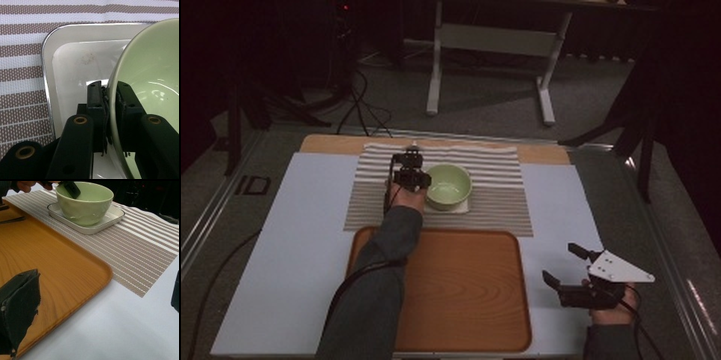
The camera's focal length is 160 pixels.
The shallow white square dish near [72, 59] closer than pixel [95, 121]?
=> Nope.
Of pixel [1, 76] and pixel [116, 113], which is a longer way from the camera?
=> Pixel [1, 76].
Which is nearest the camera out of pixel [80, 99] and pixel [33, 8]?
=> Pixel [80, 99].
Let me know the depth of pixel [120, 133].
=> 7.7 centimetres.
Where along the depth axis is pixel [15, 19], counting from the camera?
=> 15.5 centimetres.
